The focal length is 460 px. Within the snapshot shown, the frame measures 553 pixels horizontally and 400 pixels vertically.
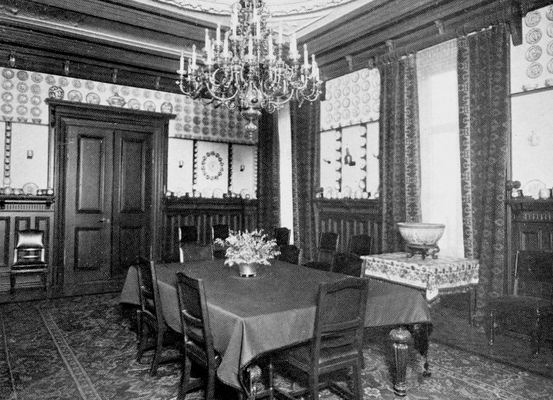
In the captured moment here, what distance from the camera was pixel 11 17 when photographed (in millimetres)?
6384

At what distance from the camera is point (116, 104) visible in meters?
8.09

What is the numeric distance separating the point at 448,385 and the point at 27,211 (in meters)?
6.46

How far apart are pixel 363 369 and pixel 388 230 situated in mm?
2740

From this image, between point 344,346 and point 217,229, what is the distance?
4.94m

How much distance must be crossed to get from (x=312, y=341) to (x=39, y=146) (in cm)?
623

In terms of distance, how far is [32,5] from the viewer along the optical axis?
19.9 feet

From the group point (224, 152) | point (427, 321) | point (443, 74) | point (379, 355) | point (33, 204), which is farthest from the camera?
point (224, 152)

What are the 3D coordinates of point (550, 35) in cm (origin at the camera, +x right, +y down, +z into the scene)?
(289, -174, 483)

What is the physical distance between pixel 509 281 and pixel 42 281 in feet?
21.3

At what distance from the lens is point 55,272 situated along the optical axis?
24.3ft

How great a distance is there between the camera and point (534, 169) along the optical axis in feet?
16.2

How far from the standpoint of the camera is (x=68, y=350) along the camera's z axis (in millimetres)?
4512

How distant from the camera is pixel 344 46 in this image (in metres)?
7.12

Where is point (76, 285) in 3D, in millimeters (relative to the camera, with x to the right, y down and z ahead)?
(-3246, 1388, 7541)

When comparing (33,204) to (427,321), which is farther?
(33,204)

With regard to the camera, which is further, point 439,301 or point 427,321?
point 439,301

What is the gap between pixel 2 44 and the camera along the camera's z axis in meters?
6.93

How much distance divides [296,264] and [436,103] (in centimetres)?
298

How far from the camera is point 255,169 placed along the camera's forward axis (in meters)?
9.61

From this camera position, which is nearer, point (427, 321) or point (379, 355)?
point (427, 321)

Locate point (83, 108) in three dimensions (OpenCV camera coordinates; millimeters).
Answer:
(-3146, -1494, 7541)

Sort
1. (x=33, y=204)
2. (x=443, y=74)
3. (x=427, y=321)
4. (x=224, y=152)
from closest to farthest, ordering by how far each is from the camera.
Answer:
(x=427, y=321) < (x=443, y=74) < (x=33, y=204) < (x=224, y=152)
